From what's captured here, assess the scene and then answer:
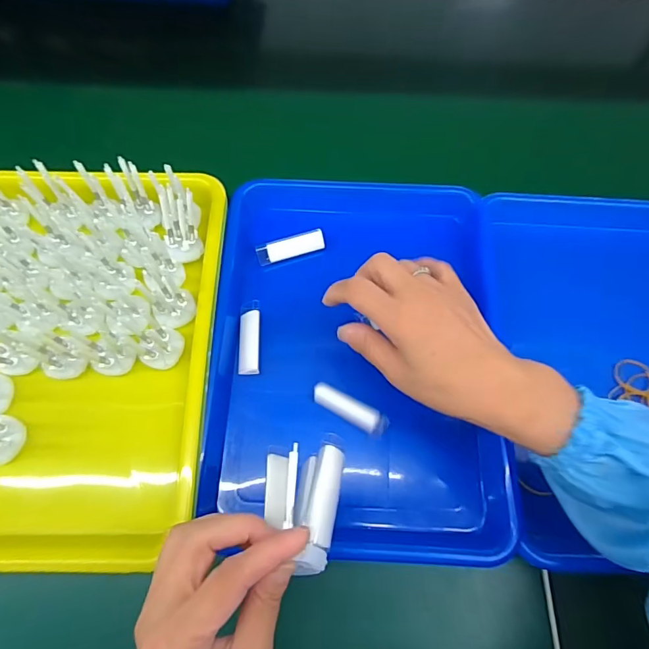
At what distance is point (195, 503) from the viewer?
0.31m

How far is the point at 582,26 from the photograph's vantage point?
1.44 metres

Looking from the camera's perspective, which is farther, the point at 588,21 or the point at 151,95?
the point at 588,21

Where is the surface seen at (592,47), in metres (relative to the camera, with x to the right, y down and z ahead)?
(0.909, -0.940, 1.466)

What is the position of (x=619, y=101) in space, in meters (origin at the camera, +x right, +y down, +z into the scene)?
(1.047, -0.790, 1.531)

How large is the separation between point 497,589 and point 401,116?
5.858 feet

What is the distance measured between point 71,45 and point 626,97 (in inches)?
67.07

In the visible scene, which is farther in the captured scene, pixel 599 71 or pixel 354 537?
pixel 599 71

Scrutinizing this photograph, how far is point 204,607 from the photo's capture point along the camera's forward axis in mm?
202

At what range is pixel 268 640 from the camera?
220 millimetres

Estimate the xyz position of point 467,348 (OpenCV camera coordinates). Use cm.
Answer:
(8.8, 1.5, 26.5)

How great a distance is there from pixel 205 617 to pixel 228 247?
29.3cm

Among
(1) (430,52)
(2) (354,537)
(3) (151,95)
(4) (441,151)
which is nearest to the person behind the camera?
(2) (354,537)

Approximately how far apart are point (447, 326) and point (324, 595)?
0.28 m

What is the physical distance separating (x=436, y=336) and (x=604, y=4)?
1.69 meters

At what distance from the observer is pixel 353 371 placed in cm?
39.7

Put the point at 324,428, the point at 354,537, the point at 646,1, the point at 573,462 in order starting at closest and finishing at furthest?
1. the point at 573,462
2. the point at 354,537
3. the point at 324,428
4. the point at 646,1

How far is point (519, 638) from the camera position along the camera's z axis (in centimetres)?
33.4

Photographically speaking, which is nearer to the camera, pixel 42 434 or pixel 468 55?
pixel 42 434

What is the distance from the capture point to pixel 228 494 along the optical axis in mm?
344

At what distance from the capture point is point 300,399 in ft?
1.26

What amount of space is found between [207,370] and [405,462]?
0.18m

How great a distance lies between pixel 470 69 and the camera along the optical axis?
1.79 m
